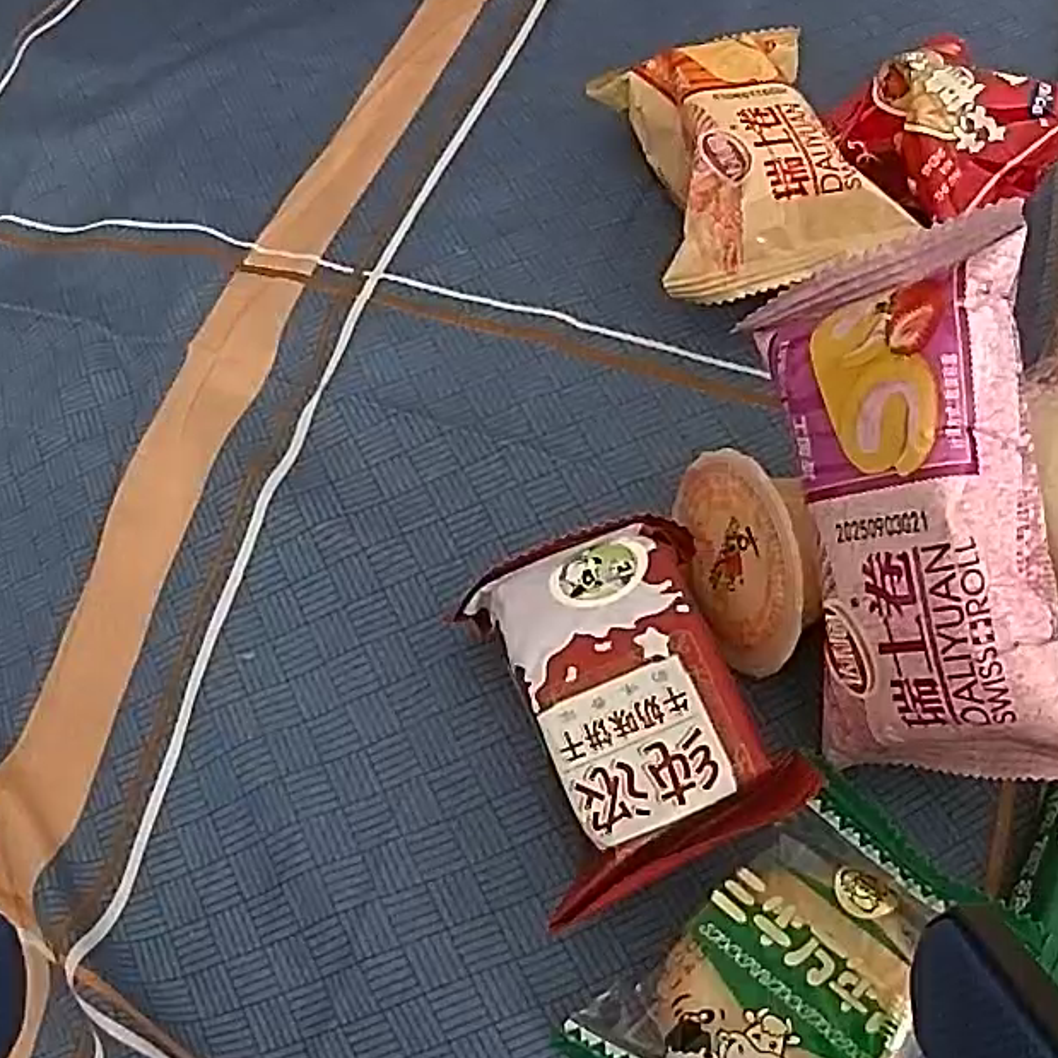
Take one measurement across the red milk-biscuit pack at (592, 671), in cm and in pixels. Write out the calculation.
Physical size ≈ 7.3 cm
Opposite edges: (529, 550), (690, 860)
Size in pixels = √((690 - 529)² + (860 - 550)²) = 349 px
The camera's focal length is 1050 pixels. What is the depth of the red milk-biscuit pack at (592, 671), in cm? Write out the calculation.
Depth = focal length · physical size / size in pixels = 1050 · 7.3 / 349 = 22.0 cm
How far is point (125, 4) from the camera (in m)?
0.393
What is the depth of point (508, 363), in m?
0.270
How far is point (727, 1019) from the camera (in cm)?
18.1
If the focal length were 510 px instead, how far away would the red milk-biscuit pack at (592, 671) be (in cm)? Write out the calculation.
Depth = focal length · physical size / size in pixels = 510 · 7.3 / 349 = 10.7 cm
